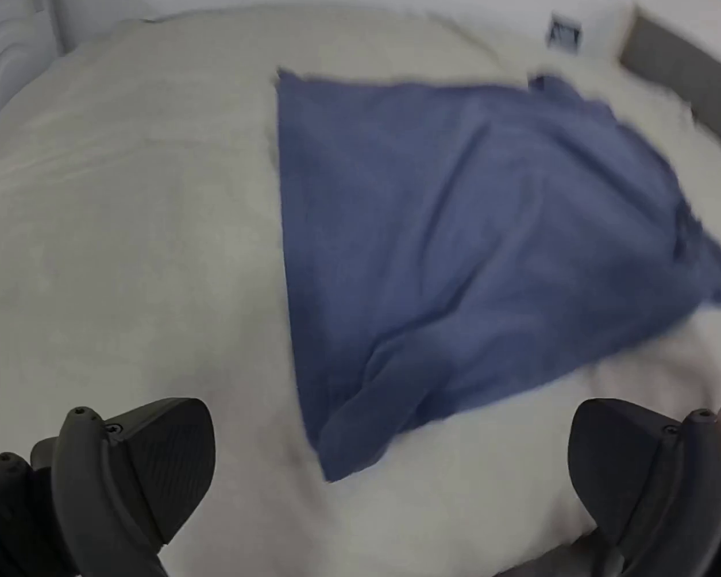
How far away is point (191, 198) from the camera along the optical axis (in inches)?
9.84

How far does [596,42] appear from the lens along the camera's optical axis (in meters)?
0.857

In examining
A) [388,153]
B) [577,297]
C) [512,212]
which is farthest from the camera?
[388,153]

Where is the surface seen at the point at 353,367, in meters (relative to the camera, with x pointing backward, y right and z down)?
(-0.198, -0.005, 0.048)

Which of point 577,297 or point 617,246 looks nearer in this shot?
point 577,297

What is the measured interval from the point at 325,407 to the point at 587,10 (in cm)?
156.5

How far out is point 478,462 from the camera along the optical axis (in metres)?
0.175

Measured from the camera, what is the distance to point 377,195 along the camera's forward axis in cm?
27.0

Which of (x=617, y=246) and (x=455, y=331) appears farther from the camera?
(x=617, y=246)

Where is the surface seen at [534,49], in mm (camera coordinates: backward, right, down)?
(-721, 531, -724)

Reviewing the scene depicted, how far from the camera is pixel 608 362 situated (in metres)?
0.212

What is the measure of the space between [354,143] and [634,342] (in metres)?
0.324

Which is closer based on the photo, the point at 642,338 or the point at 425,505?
the point at 425,505

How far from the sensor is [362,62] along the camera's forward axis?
1.440 ft

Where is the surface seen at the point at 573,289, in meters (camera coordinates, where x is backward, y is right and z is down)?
(-0.243, 0.182, 0.006)

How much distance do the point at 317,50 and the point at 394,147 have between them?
32.2 cm

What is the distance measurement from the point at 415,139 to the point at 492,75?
0.344 m

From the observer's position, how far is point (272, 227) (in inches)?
9.63

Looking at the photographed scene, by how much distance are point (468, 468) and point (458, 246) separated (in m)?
0.163

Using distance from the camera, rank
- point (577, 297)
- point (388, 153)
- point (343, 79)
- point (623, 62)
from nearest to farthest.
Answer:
point (577, 297), point (388, 153), point (343, 79), point (623, 62)

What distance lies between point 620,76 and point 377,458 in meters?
1.439

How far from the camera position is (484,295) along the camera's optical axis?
23.1cm

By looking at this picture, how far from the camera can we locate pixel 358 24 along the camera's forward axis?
0.583 metres
